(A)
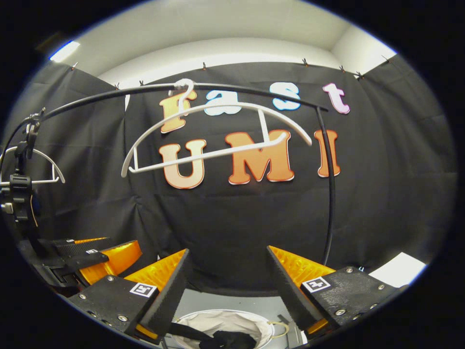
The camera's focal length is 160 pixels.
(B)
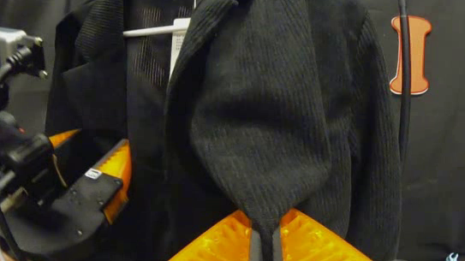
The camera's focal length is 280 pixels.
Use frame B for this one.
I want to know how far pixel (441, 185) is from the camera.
34.3 inches
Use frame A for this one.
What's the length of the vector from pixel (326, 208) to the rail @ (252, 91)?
33.6 inches
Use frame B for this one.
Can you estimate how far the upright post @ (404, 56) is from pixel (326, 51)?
12.6 inches
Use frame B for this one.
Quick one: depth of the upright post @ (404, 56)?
16.2 inches
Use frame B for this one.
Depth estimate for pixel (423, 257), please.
39.0 inches
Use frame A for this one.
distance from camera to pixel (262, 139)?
34.7 inches
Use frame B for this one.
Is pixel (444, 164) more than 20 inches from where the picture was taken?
yes
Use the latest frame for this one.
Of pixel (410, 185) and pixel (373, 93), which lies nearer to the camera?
pixel (373, 93)
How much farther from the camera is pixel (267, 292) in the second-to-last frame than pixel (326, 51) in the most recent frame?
26.7 inches
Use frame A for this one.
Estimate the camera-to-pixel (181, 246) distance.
38.6 inches
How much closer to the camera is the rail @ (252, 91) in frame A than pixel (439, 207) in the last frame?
22.3 inches
